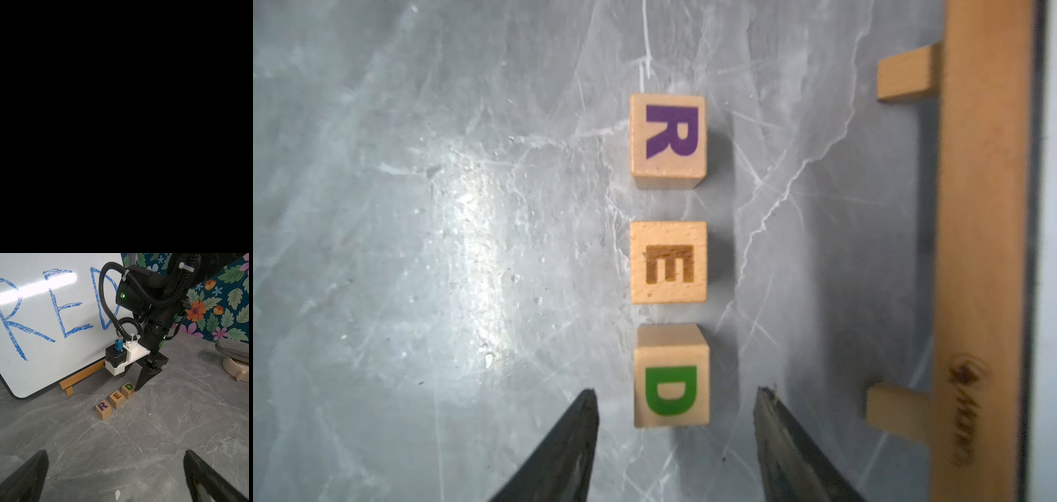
> Do the fingers need to come up or go down in the wrist cam's view to aim at the wooden easel near (984, 217)?
Needs to go up.
> How far ahead, along the approach direction, is the wooden easel near (984, 217) from the gripper fingers?
The wooden easel near (984, 217): 0.025 m.
> is the gripper right of the wooden easel near (984, 217)
no
